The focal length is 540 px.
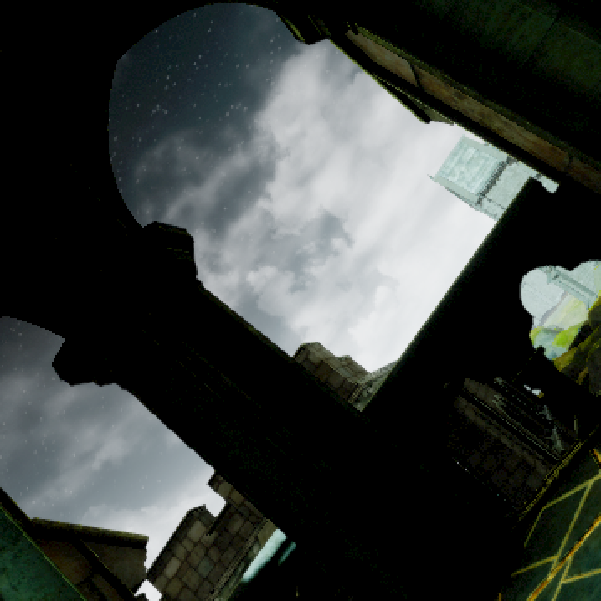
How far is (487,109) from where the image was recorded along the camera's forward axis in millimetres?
3560

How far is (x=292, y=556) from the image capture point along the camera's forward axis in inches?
166

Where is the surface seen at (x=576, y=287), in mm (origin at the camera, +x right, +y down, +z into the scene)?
(26625, -1263, 49419)

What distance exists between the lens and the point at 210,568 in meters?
15.6

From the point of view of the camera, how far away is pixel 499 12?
3154 mm

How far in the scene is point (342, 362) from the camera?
15418mm

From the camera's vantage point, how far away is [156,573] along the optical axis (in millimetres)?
16316

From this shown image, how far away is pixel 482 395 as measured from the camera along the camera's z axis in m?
14.6

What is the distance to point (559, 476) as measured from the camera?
333 cm

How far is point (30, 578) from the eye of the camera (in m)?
1.32
